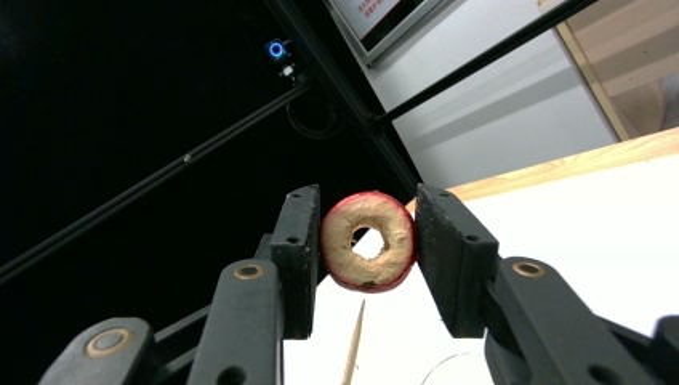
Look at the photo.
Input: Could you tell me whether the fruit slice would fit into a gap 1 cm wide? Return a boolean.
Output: false
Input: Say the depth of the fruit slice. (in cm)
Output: 8.6 cm
